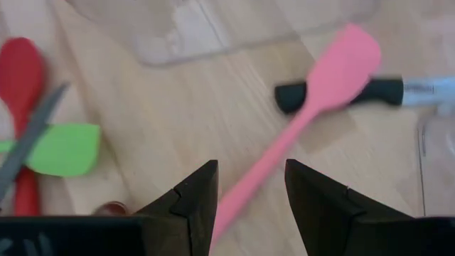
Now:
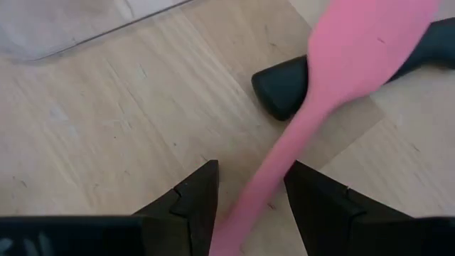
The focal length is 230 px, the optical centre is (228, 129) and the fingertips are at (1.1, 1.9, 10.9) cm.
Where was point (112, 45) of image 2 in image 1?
[202, 63]
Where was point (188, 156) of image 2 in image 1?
[237, 134]
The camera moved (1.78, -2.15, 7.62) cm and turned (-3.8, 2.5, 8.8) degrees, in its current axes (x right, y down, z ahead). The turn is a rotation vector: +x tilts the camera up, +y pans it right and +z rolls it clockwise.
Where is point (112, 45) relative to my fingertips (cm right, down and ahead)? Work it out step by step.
Same point in image 1: (202, 63)
Lens distortion: small
Without the rotation = (202, 63) rotated by (3.8, -2.5, -8.8) degrees = (180, 51)
Shift in x = 180 − 112 = 68 px
Pixels from centre = 180 − 228 = -48 px
Depth = (focal length × move right − pixels from centre × move ahead) ÷ shift = (230 × 1.78 − (-48) × 7.62) ÷ 68 = (409.4 − (-365.76)) ÷ 68 = 775.16 ÷ 68 = 11.4 cm
Right of the camera = (x − centre x) × depth ÷ focal length = (112 − 228) × 11.4 ÷ 230 = -5.7 cm
Down from the camera = (y − centre y) × depth ÷ focal length = (45 − 129) × 11.4 ÷ 230 = -4.2 cm
From the fingertips = (right, down, depth) − fingertips = (-5.7, -4.2, 11.4) − (1.1, 1.9, 10.9) = (-6.8, -6.1, 0.5) cm
Between the fingers? no
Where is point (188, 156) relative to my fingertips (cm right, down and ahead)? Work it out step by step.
Same point in image 1: (237, 134)
Lens distortion: small
Without the rotation = (237, 134) rotated by (3.8, -2.5, -8.8) degrees = (226, 118)
Shift in x = 226 − 188 = 38 px
Pixels from centre = 226 − 228 = -2 px
Depth = (focal length × move right − pixels from centre × move ahead) ÷ shift = (230 × 1.78 − (-2) × 7.62) ÷ 38 = (409.4 − (-15.24)) ÷ 38 = 424.64 ÷ 38 = 11.2 cm
Right of the camera = (x − centre x) × depth ÷ focal length = (188 − 228) × 11.2 ÷ 230 = -1.9 cm
Down from the camera = (y − centre y) × depth ÷ focal length = (156 − 129) × 11.2 ÷ 230 = 1.3 cm
From the fingertips = (right, down, depth) − fingertips = (-1.9, 1.3, 11.2) − (1.1, 1.9, 10.9) = (-3.0, -0.6, 0.3) cm
Between the fingers? maybe
